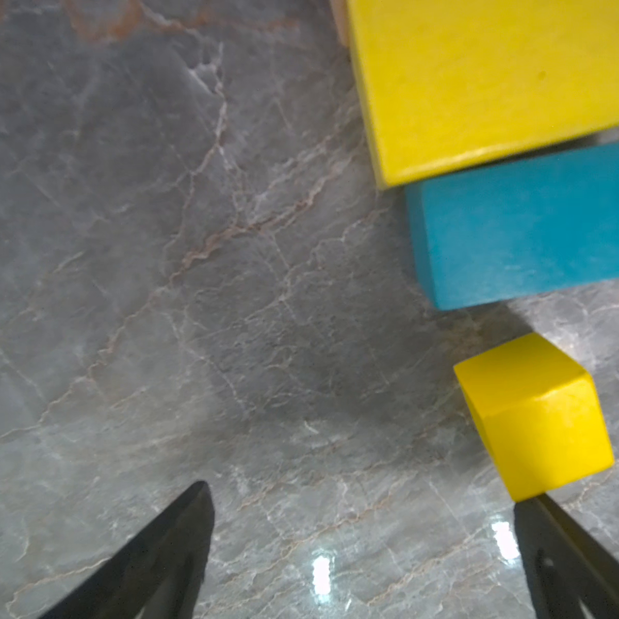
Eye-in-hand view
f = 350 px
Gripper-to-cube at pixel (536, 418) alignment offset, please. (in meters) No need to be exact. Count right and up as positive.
[0.04, 0.03]
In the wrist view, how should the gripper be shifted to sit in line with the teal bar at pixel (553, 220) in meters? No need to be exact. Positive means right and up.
[0.04, 0.07]
